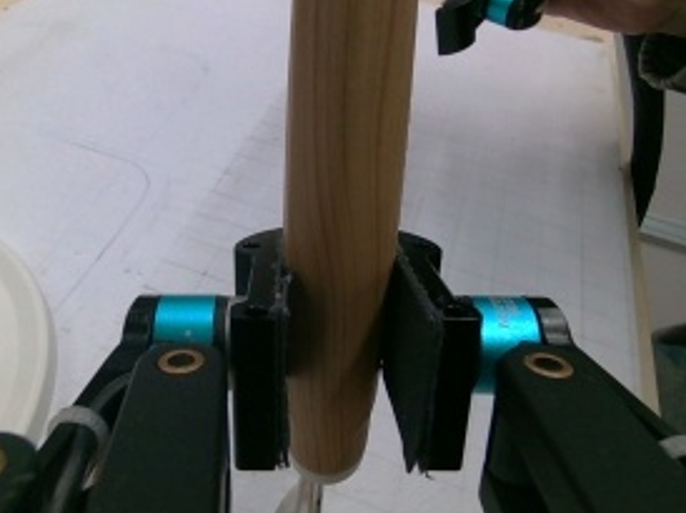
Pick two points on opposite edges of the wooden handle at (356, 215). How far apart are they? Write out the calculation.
True size ≈ 1.8 cm
Edge pixels: (287, 210), (397, 218)
Apparent size = √((397 - 287)² + (218 - 210)²) = 110 px
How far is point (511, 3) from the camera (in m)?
0.221
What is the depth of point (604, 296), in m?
0.291
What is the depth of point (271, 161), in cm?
34.8
